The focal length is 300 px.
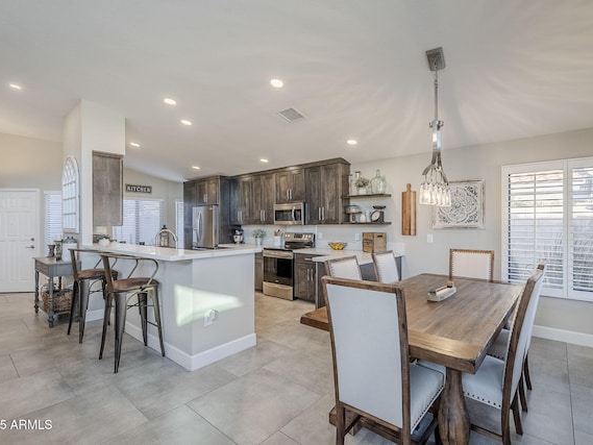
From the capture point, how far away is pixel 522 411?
2.07 meters

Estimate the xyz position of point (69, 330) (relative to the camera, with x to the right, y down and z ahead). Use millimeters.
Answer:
(-2681, 1285, 3682)

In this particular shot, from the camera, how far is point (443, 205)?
8.26 ft

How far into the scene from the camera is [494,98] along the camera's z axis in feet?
8.98

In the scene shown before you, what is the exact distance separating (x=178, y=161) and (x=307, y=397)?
5377 millimetres

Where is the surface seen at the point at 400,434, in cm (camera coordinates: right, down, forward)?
(50, 101, 140)

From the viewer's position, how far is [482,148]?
380cm

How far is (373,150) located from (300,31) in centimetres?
253

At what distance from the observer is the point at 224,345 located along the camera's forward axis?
3012 millimetres

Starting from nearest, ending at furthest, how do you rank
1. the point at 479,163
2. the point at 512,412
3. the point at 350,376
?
the point at 350,376 < the point at 512,412 < the point at 479,163

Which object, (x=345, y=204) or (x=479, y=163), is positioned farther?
(x=345, y=204)

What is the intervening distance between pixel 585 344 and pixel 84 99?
667 cm

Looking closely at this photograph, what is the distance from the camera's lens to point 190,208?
304 inches

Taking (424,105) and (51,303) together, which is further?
(51,303)

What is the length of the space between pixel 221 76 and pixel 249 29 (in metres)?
0.84

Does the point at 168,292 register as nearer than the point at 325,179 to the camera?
Yes

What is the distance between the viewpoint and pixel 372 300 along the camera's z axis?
1366mm

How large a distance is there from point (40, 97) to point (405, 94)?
468cm

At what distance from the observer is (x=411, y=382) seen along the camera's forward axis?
156cm

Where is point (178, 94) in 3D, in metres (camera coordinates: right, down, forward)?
(-1.37, -1.50, 3.59)

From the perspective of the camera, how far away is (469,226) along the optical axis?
12.7 ft

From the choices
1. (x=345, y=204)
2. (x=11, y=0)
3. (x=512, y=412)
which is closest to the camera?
(x=512, y=412)

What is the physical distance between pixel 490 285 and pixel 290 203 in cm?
365
